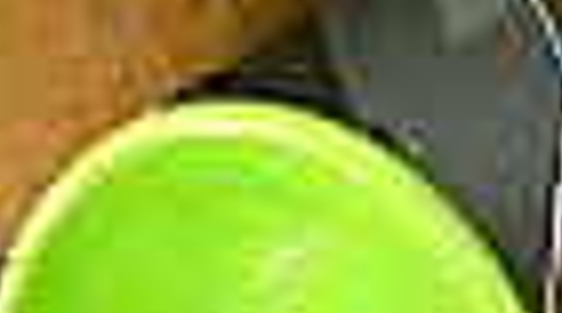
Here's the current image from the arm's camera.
**Question:** I need to know which of the point at column 429, row 28 and the point at column 180, row 260 is farther from the camera.
**Answer:** point at column 429, row 28

**Question:** Looking at this photo, what's the depth of the point at column 389, row 236? Answer in meters. Just the number.
**Answer:** 0.161

**Question:** How far would I have to move to get from the point at column 429, row 28 to the point at column 188, row 228 in a straight line? Answer in meters. Just the number.
**Answer:** 0.574

**Question:** How far off is the point at column 124, row 140 from whoever took this picture? Answer in meters. Just the number.
**Answer:** 0.160

**Question:** Give me the depth of the point at column 397, row 92. Answer in meters. Just the number.
**Answer:** 0.730

**Question:** Along the viewing direction, how far away is the point at column 453, row 116? Answer in meters. Just the number.
**Answer:** 0.684

**Question:** how far is it the point at column 389, row 236 to the point at column 453, row 116
Answer in meters. Just the number.
**Answer:** 0.545

